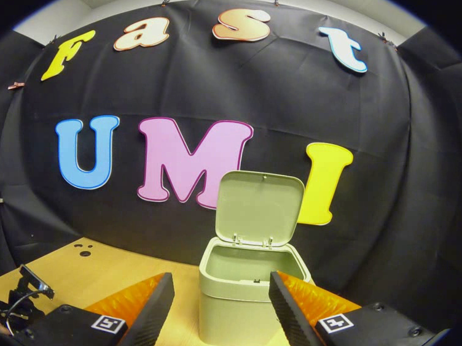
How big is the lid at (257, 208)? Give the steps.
Physical size ≈ 19.1 cm
Opposite edges: (217, 203), (298, 214)
Size in pixels = √((298 − 217)² + (214 − 203)²) = 82 px
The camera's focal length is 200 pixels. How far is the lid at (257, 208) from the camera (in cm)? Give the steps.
Depth = focal length × physical size ÷ size in pixels = 200 × 19.1 ÷ 82 = 46.6 cm
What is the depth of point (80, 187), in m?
0.612
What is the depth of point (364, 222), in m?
0.574
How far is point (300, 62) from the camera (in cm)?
45.8
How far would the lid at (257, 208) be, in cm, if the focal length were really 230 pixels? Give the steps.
Depth = focal length × physical size ÷ size in pixels = 230 × 19.1 ÷ 82 = 53.6 cm
